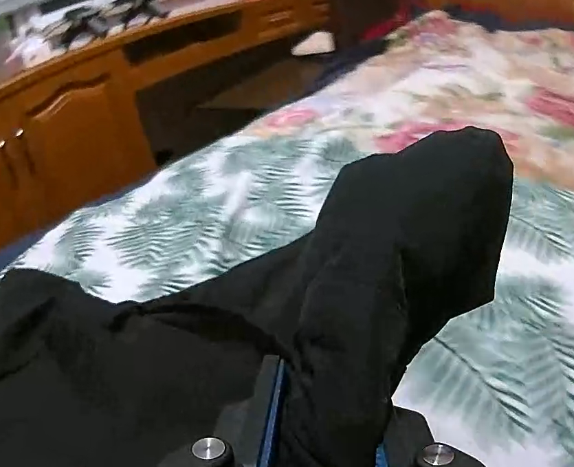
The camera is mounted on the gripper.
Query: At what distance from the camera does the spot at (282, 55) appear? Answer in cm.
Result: 162.7 cm
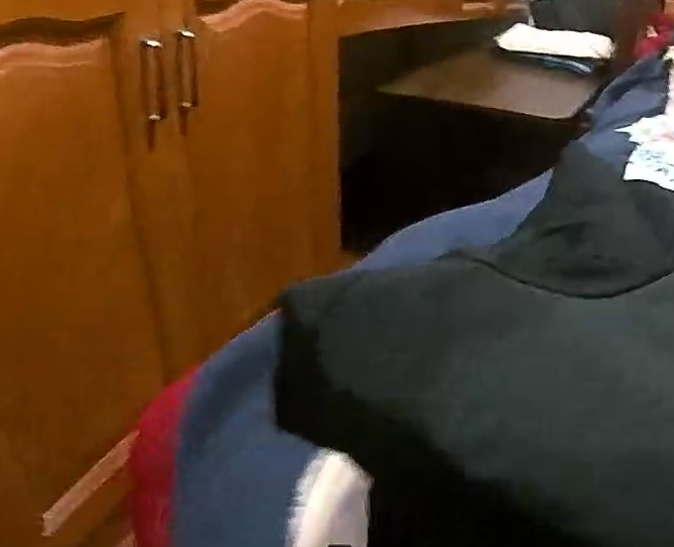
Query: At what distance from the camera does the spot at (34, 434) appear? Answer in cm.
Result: 62.2 cm
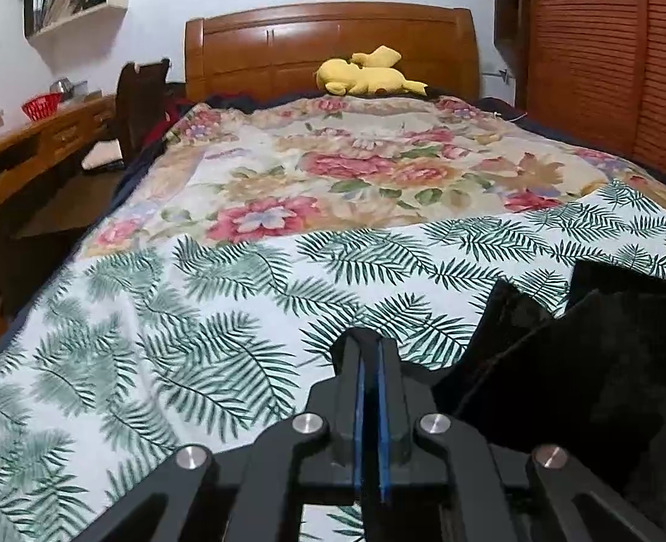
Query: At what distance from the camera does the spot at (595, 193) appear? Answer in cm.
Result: 63.4 cm
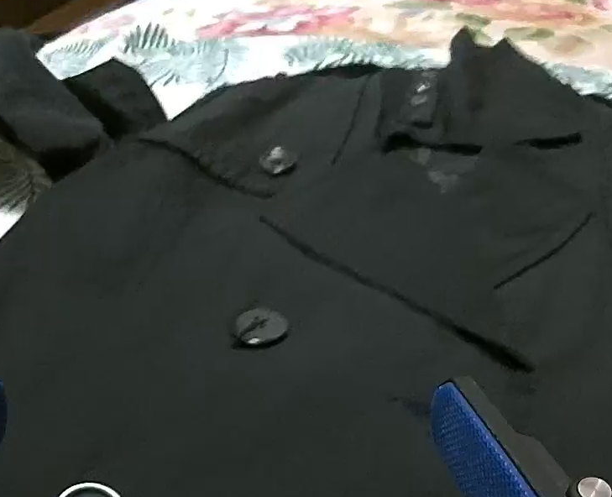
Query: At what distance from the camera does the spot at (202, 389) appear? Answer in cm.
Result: 18.3 cm
